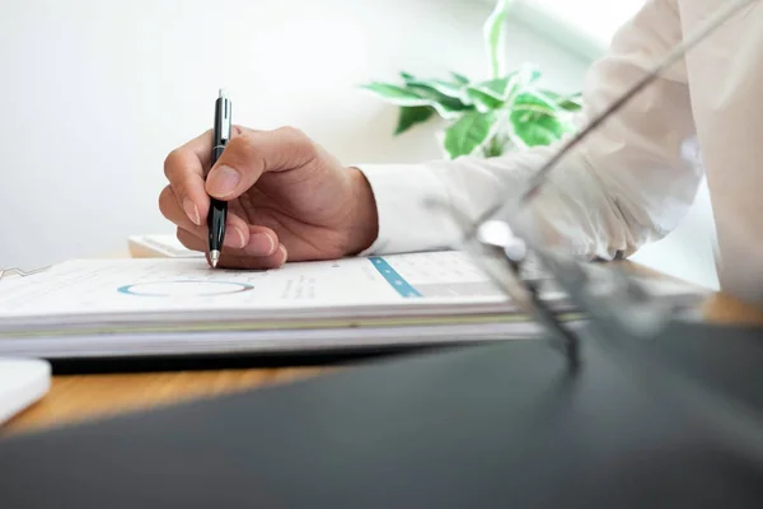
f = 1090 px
- camera range to the spot at pixel column 24, row 405 (millimetres): 548
- Euclidean the spot at pixel column 150, row 353–the black pen seen at column 216, row 153 (millimetres): 307
- the spot at pixel column 711, row 435–the spot at pixel column 705, row 424 distance (millimetres): 6
- less depth (the spot at pixel column 711, row 435 vs the black pen): spot at pixel column 711, row 435
- further back: the spot at pixel column 705, row 424 or the spot at pixel column 150, row 353: spot at pixel column 150, row 353
